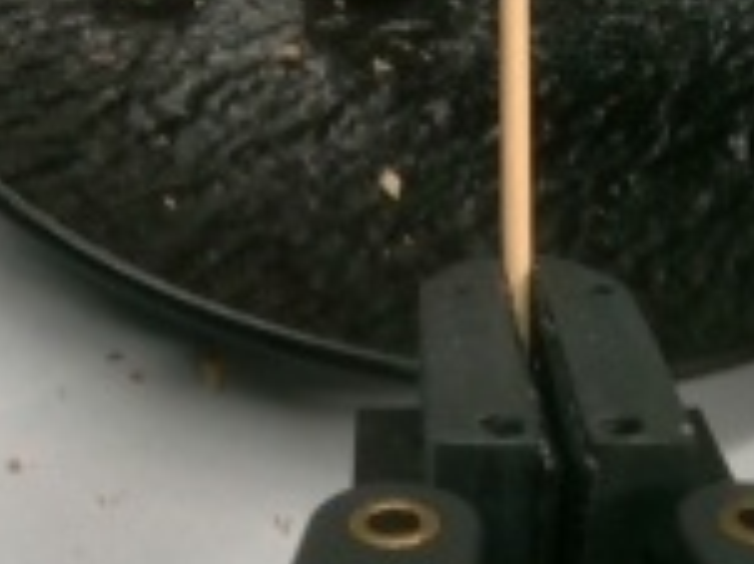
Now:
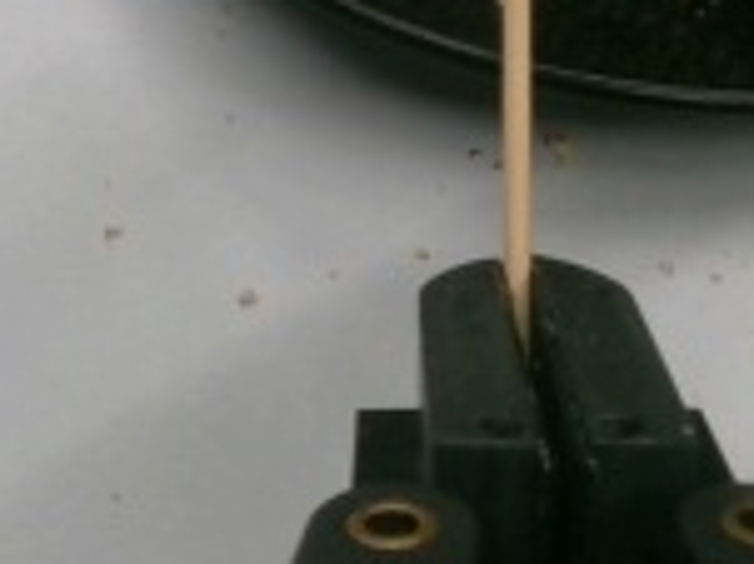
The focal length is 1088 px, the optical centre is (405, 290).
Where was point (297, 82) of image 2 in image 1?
out of view
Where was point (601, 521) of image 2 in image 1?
on the gripper
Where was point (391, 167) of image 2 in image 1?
[17, 356]
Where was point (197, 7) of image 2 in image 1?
out of view
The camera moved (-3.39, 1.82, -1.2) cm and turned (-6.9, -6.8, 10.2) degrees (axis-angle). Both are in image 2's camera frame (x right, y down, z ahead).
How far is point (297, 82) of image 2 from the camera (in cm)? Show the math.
Same point in image 1: out of view, so can't triangulate
Depth by eye ≈ 18.2 cm
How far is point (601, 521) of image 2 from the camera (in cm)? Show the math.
Same point in image 1: it moves with the camera, so can't triangulate
Depth by eye ≈ 7.6 cm
